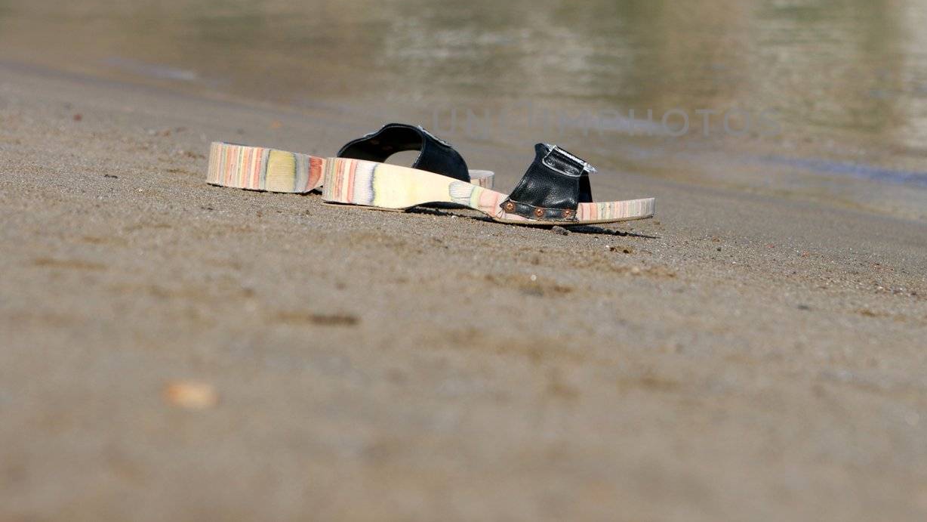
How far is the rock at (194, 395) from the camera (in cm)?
229.5
